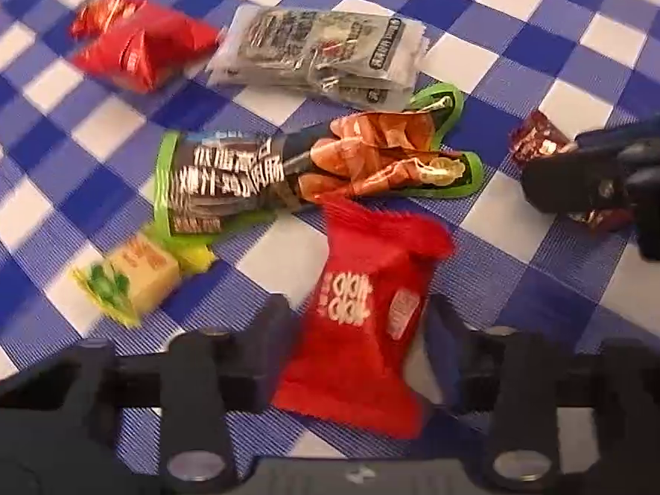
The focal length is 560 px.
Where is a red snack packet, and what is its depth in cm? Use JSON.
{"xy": [343, 374], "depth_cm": 14.1}
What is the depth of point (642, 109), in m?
0.213
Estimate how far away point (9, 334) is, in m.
0.173
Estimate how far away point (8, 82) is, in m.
0.253
